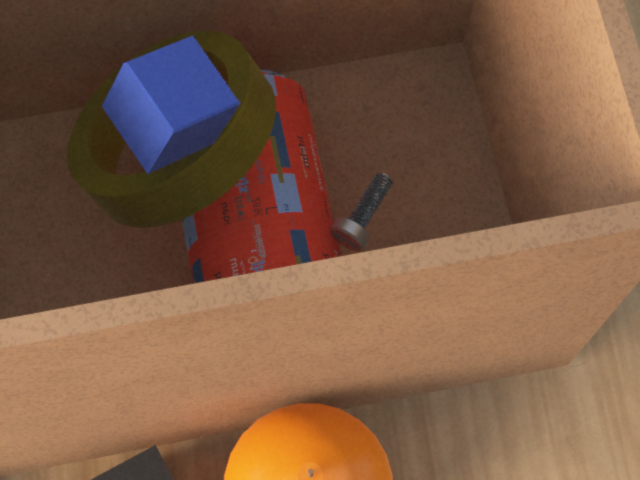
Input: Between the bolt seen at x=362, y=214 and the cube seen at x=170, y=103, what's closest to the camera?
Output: The cube
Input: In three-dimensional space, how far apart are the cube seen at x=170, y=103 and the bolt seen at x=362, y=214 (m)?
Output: 0.139m
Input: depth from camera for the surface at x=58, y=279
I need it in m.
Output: 0.700m
